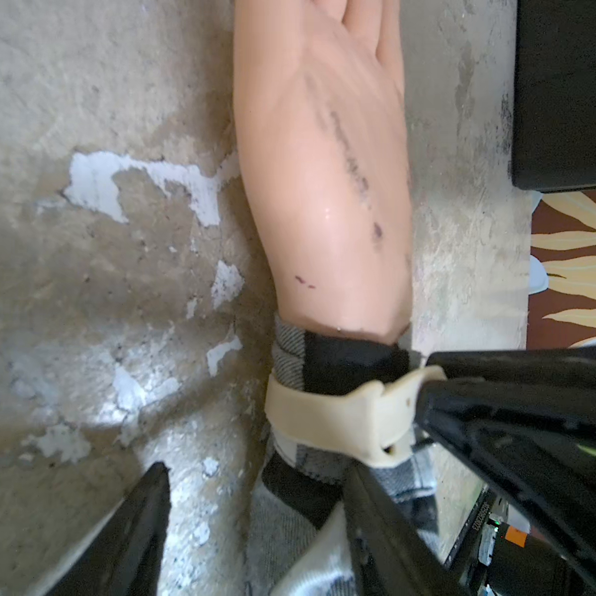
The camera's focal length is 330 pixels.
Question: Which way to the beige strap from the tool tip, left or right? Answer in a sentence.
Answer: The side of the gripper that the beige strap is on is the right.

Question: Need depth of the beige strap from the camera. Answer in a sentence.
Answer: The range from the camera to the beige strap is 9.1 centimetres.

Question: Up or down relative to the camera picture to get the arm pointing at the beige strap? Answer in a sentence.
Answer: In this camera frame, the fingers aim at the beige strap once they move up.

